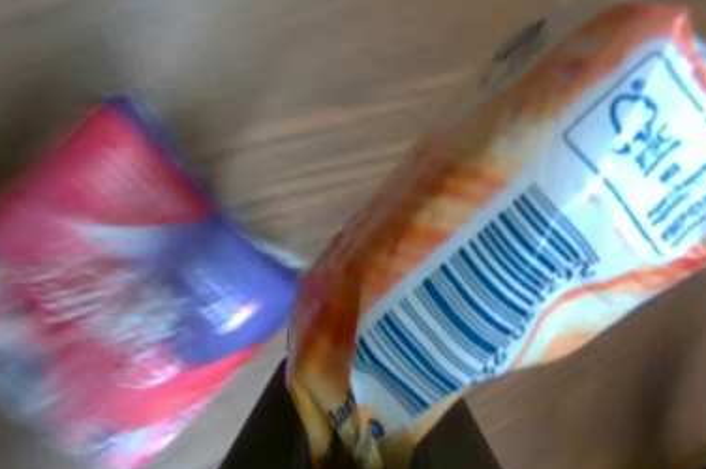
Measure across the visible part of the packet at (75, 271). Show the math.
Actual size: about 12.7 cm
Edge pixels: (1, 198), (207, 403)
Size in the image = sqrt((207 - 1)^2 + (403 - 198)^2) = 291 px
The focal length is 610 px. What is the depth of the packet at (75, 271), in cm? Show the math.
Depth = focal length * actual size / size in the image = 610 * 12.7 / 291 = 26.6 cm
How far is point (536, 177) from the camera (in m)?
0.066
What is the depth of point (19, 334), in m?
0.248
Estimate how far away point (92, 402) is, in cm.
26.2
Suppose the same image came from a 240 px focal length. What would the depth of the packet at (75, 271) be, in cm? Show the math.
Depth = focal length * actual size / size in the image = 240 * 12.7 / 291 = 10.5 cm
